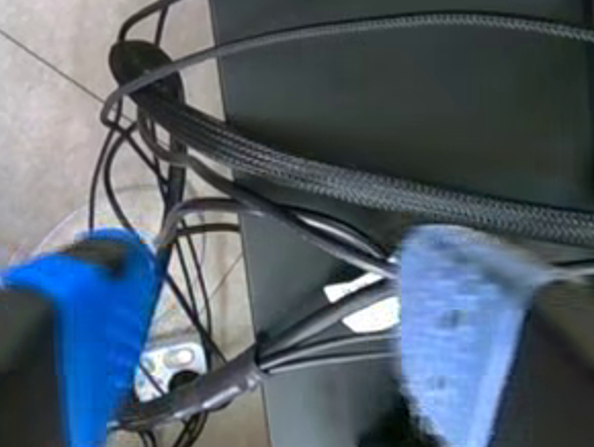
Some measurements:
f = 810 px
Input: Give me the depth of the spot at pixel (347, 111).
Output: About 36.3 cm.
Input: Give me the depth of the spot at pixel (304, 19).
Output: About 35.5 cm.
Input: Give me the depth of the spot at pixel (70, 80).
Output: About 86.4 cm.
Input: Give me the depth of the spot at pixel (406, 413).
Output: About 38.7 cm.
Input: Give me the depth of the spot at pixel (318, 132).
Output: About 36.3 cm.
